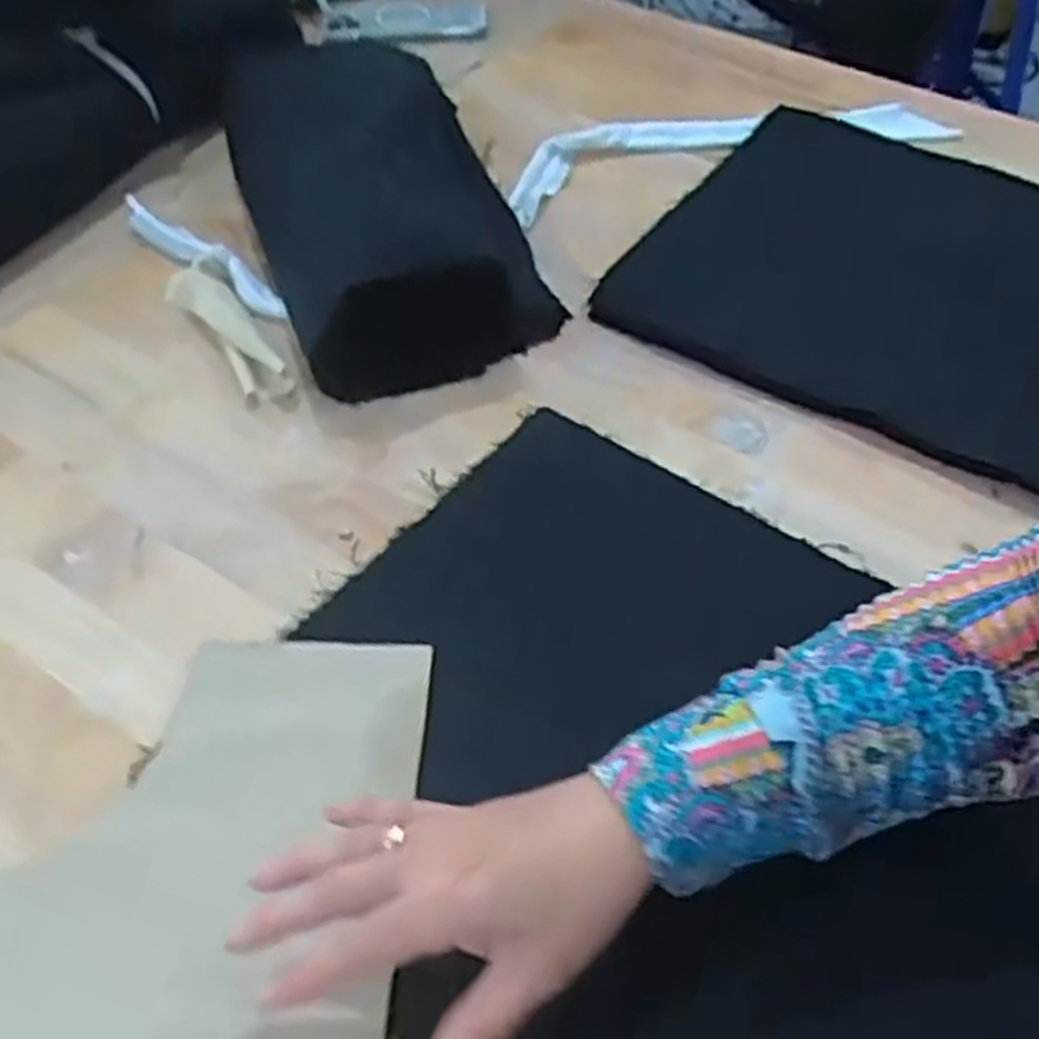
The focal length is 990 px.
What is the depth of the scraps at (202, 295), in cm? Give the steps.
Edges: (128, 195), (287, 398)
True size ≈ 18.0 cm
Size in the image = √((287 − 128)² + (398 − 195)²) = 258 px
Distance from the camera = focal length × true size / size in the image = 990 × 18.0 / 258 = 69.1 cm
